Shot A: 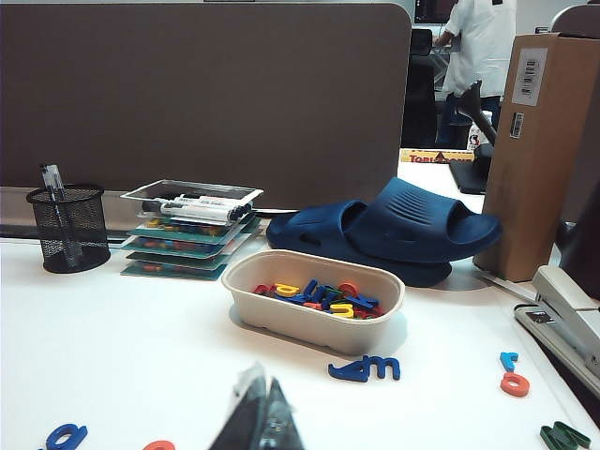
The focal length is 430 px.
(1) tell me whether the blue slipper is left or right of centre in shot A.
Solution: right
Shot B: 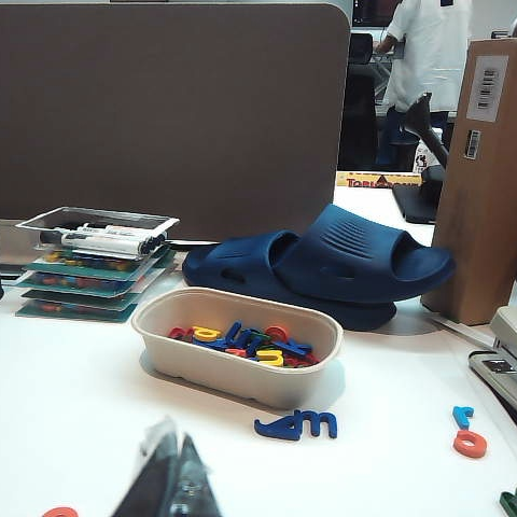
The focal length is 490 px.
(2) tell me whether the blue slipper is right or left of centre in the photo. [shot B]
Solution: right
